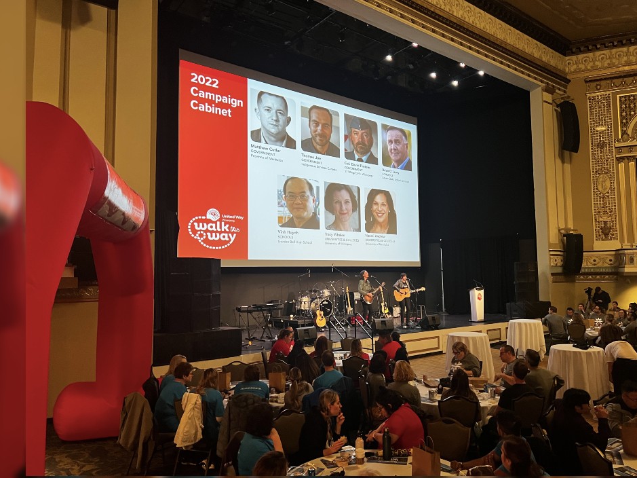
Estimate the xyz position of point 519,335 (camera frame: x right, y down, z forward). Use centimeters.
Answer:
(345, 165, 847)

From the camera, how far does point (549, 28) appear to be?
1119 cm

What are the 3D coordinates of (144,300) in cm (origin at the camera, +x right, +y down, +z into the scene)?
(-152, 54, 452)

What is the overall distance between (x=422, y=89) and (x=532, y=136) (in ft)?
10.4

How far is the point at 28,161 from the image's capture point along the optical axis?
5.55 ft

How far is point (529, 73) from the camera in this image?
1101cm

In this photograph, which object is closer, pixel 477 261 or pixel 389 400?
pixel 389 400

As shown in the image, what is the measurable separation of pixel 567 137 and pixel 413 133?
3807mm

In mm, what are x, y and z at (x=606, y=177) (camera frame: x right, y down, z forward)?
(6907, -1474, 11769)

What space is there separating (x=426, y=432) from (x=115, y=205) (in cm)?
270

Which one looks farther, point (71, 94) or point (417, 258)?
point (417, 258)

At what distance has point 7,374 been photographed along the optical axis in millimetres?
651

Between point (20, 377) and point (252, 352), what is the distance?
7.48 m

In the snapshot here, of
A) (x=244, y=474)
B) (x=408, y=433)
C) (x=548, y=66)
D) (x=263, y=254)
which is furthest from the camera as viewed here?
(x=548, y=66)

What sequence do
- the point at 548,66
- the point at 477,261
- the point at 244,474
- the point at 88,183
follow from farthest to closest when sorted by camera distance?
1. the point at 477,261
2. the point at 548,66
3. the point at 244,474
4. the point at 88,183

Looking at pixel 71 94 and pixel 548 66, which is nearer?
pixel 71 94

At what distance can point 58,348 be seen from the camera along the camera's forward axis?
5.86 metres

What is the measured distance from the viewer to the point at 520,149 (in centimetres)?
1243

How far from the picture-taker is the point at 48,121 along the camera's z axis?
1711mm

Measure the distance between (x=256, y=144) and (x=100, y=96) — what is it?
342 cm

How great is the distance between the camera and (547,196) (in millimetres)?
11529

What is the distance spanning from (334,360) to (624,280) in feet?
31.7

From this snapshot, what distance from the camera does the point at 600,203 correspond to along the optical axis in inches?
463
